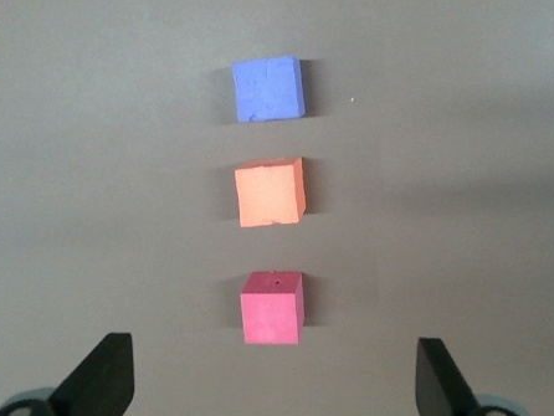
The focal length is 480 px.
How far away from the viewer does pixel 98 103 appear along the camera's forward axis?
0.56 m

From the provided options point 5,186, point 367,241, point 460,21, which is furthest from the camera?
point 5,186

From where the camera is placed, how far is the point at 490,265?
1.743 ft

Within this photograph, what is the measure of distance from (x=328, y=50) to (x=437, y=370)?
1.406ft

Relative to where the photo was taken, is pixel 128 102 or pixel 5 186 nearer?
pixel 128 102

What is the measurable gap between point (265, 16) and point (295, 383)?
0.44 m

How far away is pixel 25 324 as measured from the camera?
0.65 meters

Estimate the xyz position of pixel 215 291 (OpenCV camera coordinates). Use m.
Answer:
(-0.074, 0.100, 0.595)

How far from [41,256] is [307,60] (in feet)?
1.34

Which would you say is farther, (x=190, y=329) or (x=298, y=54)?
(x=190, y=329)

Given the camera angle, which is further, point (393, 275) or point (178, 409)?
point (178, 409)

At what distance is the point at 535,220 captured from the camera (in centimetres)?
51.0

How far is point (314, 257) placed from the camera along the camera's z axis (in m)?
0.56

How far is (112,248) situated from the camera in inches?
23.70

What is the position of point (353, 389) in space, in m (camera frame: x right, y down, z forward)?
(0.095, 0.223, 0.598)

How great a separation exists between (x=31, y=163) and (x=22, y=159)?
1.1 cm

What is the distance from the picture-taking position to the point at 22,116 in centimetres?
57.6

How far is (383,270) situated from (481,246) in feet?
0.37

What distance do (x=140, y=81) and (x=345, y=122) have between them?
0.23m

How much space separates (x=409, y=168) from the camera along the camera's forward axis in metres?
0.52

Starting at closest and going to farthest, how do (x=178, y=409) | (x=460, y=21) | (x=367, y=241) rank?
(x=460, y=21), (x=367, y=241), (x=178, y=409)

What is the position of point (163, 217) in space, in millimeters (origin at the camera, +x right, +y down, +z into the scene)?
(-134, 11, 581)

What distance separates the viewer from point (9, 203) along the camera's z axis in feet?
2.00
